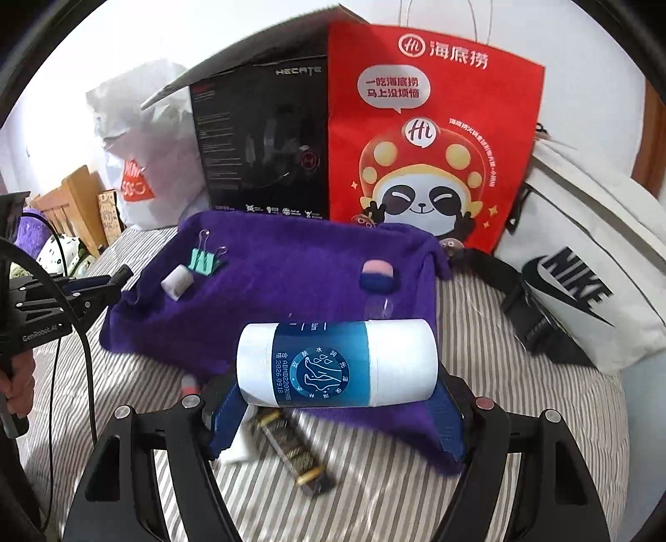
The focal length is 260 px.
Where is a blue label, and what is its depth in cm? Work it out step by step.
Location: (320, 360)
Edge pixels: (272, 364), (369, 364)
Size in pixels = 369 − 272 = 97 px
Actual size ≈ 3.4 cm
Depth = focal length × actual size ÷ size in pixels = 260 × 3.4 ÷ 97 = 9.1 cm
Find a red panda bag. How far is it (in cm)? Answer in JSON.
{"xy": [433, 117], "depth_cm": 21.0}
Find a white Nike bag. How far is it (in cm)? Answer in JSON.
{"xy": [556, 245], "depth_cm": 20.7}
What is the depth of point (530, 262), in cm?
24.4
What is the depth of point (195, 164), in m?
0.330
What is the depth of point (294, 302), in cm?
26.1
